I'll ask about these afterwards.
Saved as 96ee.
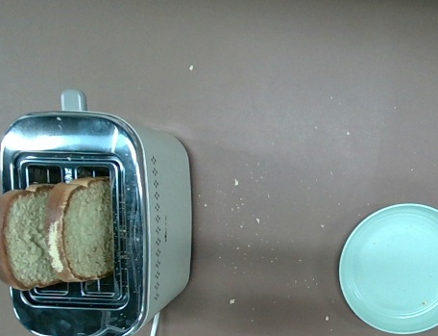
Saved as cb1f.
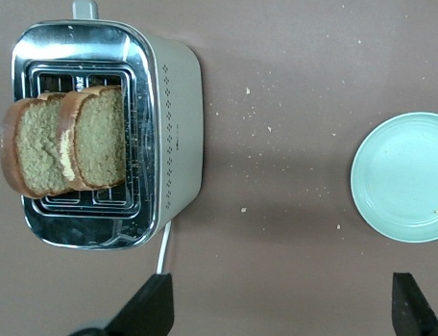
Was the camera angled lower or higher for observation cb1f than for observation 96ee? Lower
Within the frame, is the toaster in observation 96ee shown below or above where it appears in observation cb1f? Below
